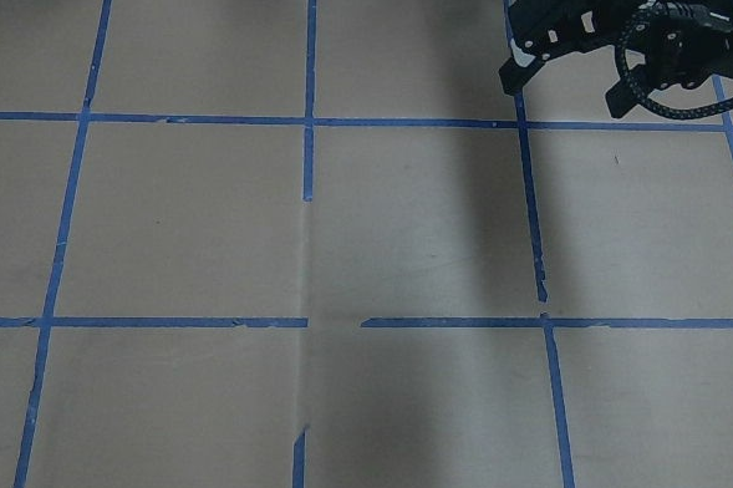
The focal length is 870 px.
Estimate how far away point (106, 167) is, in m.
0.929
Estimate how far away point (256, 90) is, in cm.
98.9
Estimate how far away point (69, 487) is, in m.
0.767
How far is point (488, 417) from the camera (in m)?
0.812
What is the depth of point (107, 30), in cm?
102.1
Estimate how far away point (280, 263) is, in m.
0.878
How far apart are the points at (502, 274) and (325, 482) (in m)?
0.270
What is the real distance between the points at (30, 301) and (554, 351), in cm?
51.5
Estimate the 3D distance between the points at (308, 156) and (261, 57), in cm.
14.5
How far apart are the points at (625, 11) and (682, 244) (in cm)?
46.6
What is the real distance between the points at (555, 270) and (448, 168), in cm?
16.0
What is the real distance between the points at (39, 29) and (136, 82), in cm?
14.8
